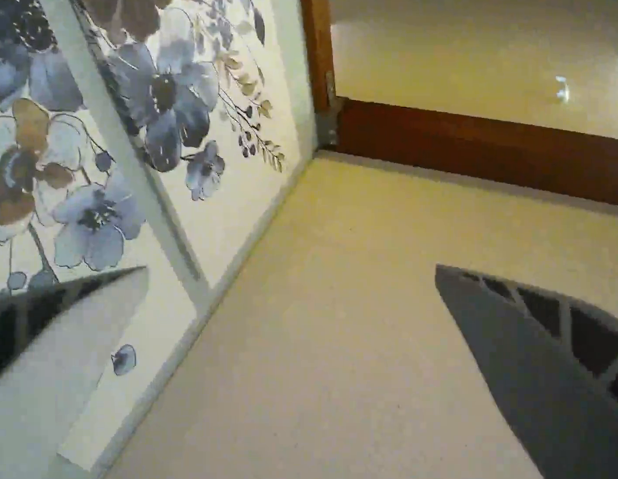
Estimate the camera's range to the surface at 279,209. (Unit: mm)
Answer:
~2114 millimeters
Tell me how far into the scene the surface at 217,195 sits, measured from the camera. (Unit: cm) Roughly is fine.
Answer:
~154 centimeters
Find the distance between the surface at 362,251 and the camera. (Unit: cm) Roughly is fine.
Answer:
~194 centimeters
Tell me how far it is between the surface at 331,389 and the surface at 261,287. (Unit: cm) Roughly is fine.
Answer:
~52 centimeters
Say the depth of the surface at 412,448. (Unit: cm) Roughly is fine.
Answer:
~143 centimeters
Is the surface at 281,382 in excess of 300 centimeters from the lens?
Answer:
No
